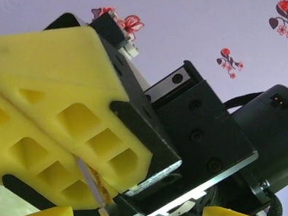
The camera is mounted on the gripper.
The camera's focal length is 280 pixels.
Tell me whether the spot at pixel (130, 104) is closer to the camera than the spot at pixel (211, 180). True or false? True
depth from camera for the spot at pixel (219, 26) About 649 mm
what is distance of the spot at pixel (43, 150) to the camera About 86 mm
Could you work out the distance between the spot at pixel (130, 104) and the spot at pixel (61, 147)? About 25 mm
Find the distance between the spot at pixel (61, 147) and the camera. About 85 mm
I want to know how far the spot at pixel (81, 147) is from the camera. About 84 mm
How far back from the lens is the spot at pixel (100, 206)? About 99 mm
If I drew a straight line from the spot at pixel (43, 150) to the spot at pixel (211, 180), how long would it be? About 67 mm
